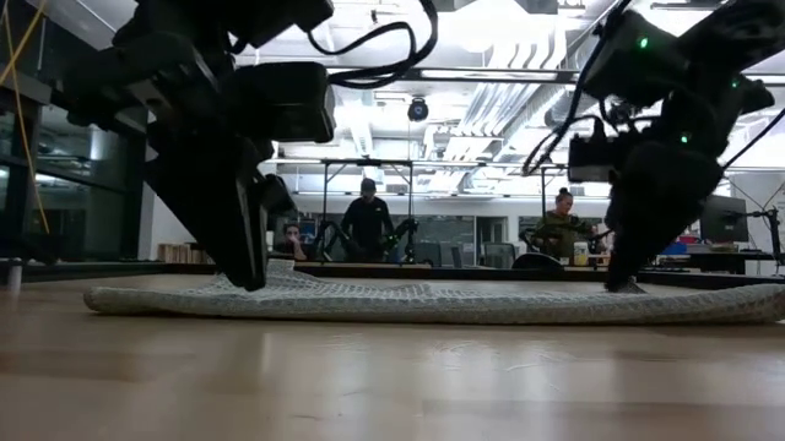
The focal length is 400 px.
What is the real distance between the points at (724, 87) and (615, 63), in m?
0.09
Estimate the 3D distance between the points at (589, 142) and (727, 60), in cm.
14.4
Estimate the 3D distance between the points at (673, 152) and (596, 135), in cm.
8.1
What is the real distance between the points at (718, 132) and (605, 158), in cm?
8.5
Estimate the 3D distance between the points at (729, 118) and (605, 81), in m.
0.10
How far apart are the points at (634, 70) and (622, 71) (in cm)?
0.9
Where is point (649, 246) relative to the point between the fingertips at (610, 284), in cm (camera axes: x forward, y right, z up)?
-1.8, 2.2, 3.4
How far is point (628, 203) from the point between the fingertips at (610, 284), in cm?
7.2
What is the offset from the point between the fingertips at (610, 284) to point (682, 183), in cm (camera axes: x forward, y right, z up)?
-2.3, 4.6, 8.7
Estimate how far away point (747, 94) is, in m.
0.34
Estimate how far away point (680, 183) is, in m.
0.33
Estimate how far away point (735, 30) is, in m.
0.32
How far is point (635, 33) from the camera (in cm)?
32.9
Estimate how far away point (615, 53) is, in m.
0.33
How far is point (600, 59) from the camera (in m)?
0.35
